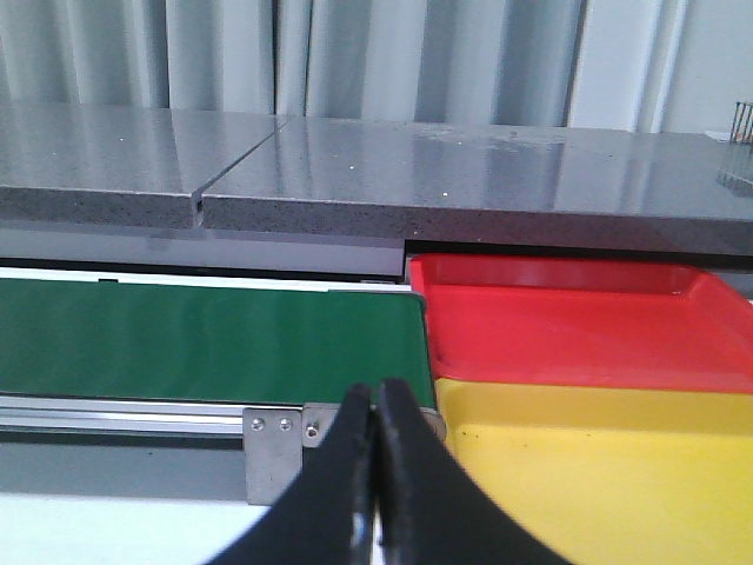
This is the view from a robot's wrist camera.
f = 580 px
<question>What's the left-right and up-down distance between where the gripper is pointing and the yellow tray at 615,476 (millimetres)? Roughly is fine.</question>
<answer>153 to the right, 188 down</answer>
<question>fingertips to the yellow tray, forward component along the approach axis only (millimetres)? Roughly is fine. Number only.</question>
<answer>211</answer>
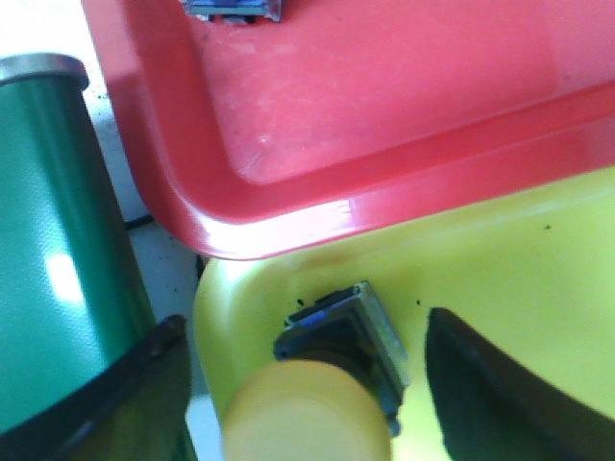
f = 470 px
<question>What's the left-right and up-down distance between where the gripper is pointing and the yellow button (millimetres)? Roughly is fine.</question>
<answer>3 to the left, 1 down</answer>
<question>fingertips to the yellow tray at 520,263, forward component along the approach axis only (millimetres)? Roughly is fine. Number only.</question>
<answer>53</answer>
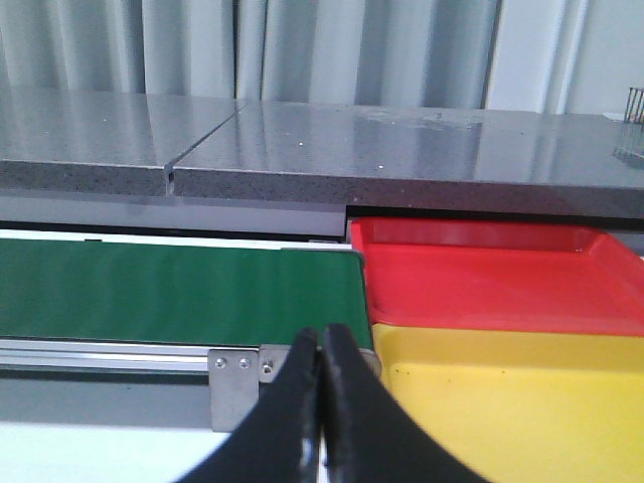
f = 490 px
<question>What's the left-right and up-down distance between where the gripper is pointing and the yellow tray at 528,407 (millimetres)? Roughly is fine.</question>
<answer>155 to the right, 188 down</answer>
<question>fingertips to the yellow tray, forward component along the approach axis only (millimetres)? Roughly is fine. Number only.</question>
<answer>211</answer>
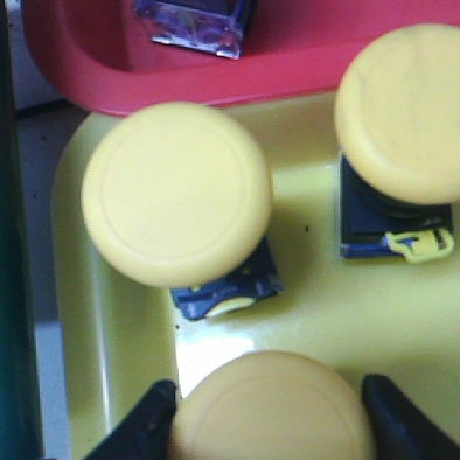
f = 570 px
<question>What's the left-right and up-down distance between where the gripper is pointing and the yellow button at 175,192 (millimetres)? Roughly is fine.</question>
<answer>21 to the left, 45 up</answer>
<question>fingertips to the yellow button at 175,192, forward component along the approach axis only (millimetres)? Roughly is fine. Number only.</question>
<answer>13</answer>
